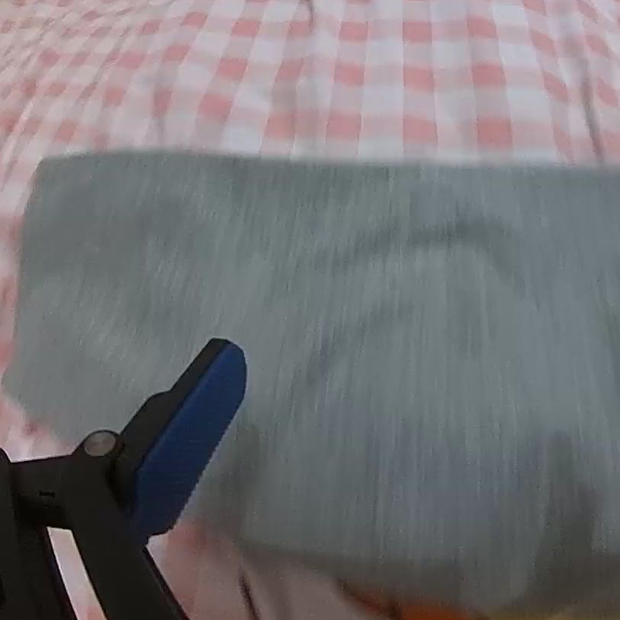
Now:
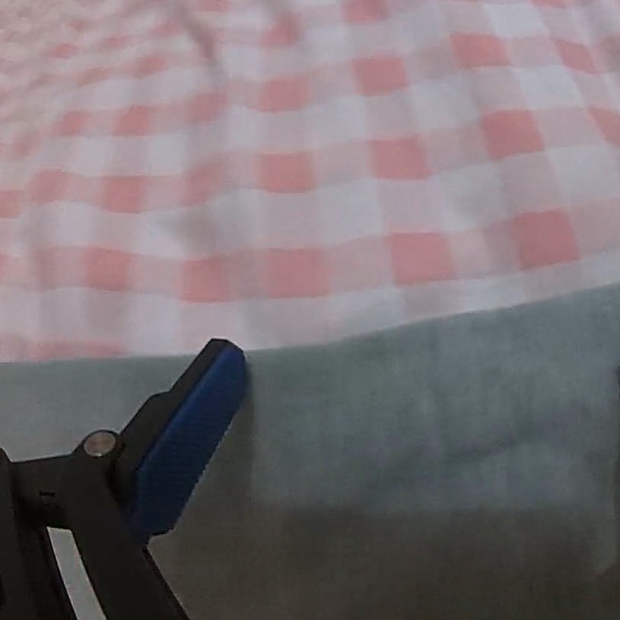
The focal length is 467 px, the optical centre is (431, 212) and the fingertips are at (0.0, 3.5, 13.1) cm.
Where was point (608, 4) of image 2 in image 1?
[576, 17]
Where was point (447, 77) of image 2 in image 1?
[458, 41]
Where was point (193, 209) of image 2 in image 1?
[282, 85]
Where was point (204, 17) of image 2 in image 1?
out of view
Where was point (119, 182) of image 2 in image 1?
[228, 60]
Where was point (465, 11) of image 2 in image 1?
[479, 3]
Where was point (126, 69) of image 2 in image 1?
out of view
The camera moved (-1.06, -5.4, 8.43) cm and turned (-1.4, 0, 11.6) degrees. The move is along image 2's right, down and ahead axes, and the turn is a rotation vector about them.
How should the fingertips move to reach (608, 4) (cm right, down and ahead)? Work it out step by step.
In image 1: (576, 17)
Lens distortion: too large to triangulate
Estimated depth ≈ 16.7 cm
Right of the camera ≈ 7.2 cm
Down from the camera ≈ -8.5 cm
Offset = (right, down, depth) − fingertips = (7.2, -8.5, 16.7) − (0.0, 3.5, 13.1) = (7.2, -12.0, 3.6) cm
Would the fingertips close on that exact spot? no
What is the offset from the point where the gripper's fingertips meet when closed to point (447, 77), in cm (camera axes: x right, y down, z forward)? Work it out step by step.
In image 1: (458, 41)
Lens distortion: too large to triangulate
Estimated depth ≈ 15.2 cm
Right of the camera = (x − centre x) × depth ÷ focal length = (447 − 431) × 15.2 ÷ 467 = 0.5 cm
Down from the camera = (y − centre y) × depth ÷ focal length = (77 − 212) × 15.2 ÷ 467 = -4.4 cm
Offset = (right, down, depth) − fingertips = (0.5, -4.4, 15.2) − (0.0, 3.5, 13.1) = (0.5, -7.9, 2.1) cm
Would the fingertips close on that exact spot? no
